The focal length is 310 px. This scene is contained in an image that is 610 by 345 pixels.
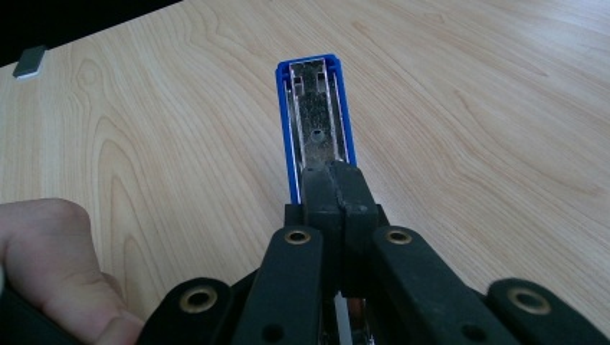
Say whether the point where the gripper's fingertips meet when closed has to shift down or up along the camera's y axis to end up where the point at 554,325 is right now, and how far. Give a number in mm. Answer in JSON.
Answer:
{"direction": "down", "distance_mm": 18}

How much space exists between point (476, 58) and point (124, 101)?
27.5cm

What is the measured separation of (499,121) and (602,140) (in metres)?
0.052

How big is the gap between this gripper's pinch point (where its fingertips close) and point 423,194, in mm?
80

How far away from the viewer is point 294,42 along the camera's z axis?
27.0cm

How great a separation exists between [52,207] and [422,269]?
0.323 feet

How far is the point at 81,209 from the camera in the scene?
0.095 m

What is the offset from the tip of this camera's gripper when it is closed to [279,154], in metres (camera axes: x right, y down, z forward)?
(-0.024, -0.018, 0.086)

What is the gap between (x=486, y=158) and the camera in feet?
0.586

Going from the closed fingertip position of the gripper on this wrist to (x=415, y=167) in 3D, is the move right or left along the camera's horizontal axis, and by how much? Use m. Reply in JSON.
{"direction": "right", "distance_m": 0.055}

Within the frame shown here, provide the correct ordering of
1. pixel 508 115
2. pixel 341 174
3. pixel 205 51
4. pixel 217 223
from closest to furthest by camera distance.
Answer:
pixel 341 174
pixel 217 223
pixel 508 115
pixel 205 51

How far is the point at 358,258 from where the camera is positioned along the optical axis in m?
0.080

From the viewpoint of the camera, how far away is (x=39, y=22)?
360mm

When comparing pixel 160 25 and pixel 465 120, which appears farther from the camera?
pixel 160 25

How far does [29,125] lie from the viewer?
9.66 inches

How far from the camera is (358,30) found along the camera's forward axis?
0.884ft

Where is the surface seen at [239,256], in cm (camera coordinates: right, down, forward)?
(-3.3, 4.4, 16.1)

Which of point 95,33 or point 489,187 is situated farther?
point 95,33

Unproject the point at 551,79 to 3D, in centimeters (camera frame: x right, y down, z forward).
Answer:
(16.7, -6.2, 20.9)

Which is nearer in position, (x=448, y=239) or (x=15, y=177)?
(x=448, y=239)

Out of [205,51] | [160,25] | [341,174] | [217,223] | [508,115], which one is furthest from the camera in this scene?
[160,25]

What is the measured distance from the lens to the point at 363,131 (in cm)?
20.2

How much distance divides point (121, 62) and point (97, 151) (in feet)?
0.364

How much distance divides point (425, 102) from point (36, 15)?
441 millimetres

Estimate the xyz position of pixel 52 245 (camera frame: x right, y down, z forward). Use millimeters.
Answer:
(-68, 20, 84)

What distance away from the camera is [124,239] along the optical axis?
17.5cm

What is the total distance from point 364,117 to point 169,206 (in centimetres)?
13.5
